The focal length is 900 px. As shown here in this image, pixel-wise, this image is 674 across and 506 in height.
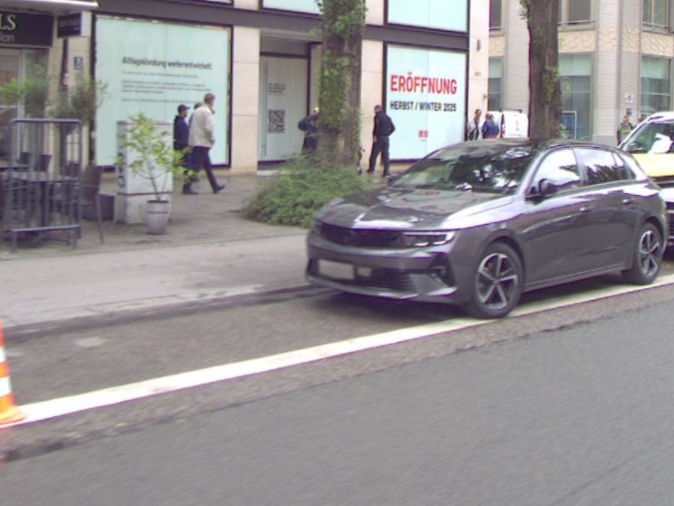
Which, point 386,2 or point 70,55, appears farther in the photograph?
point 386,2

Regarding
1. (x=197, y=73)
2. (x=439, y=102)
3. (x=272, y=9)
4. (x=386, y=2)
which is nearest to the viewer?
(x=197, y=73)

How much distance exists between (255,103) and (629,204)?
13.7 meters

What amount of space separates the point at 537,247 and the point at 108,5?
13276 mm

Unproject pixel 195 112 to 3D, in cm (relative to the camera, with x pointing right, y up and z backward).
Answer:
(-267, 252, -1663)

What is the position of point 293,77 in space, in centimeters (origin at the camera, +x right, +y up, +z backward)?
(-123, 477, -2513)

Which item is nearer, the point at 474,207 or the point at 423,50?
the point at 474,207

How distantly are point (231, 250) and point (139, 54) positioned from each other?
10198 millimetres

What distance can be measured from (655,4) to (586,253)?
99.7 ft

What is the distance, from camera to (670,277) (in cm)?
988

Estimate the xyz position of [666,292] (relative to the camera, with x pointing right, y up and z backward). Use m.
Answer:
(3.05, -0.32, -8.87)

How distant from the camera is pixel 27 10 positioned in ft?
54.7

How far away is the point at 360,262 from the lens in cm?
745

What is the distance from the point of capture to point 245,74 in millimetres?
21203

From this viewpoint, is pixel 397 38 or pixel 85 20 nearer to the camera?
pixel 85 20

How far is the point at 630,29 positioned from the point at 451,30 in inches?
423

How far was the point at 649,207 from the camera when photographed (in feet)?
30.8

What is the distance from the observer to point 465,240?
23.8 feet

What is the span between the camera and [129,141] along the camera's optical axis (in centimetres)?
1087

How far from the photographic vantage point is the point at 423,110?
25.9 meters

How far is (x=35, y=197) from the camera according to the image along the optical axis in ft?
34.9

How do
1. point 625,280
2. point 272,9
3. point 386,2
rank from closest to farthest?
point 625,280
point 272,9
point 386,2

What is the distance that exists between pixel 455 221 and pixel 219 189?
10649 millimetres
